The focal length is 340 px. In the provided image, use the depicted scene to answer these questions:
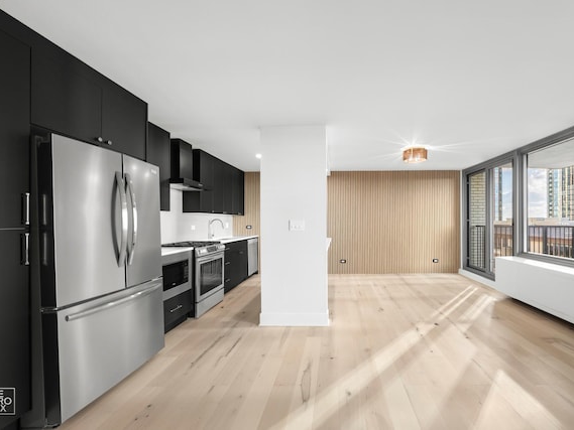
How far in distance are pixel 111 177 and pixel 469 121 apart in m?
3.72

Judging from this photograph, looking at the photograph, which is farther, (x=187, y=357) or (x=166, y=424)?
(x=187, y=357)

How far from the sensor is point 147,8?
1.83m

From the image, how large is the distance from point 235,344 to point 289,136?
235 centimetres

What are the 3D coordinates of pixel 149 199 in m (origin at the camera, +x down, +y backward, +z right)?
(-0.13, -2.91, -1.17)

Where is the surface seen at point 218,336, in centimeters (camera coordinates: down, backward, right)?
(130, -361, -73)

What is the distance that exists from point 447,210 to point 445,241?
0.68 meters

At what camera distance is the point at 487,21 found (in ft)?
6.23

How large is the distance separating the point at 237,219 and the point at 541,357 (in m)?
5.96

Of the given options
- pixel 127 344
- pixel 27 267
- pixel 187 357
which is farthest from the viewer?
pixel 187 357

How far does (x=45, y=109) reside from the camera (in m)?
2.09

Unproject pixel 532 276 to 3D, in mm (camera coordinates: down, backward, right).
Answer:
(822, -4416, 3274)

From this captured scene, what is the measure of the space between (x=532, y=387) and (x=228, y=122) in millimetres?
3691

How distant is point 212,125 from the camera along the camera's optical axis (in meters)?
4.01

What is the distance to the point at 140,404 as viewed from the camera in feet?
7.62

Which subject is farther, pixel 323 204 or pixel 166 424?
pixel 323 204

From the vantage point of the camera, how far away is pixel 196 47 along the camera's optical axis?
2.24m

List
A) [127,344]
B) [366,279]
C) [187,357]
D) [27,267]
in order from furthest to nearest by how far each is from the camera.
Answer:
[366,279] > [187,357] > [127,344] > [27,267]

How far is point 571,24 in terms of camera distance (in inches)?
75.3

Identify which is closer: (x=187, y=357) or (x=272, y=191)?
(x=187, y=357)

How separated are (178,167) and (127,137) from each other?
1625 mm

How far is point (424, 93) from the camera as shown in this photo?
2975 millimetres

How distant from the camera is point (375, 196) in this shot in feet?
25.0
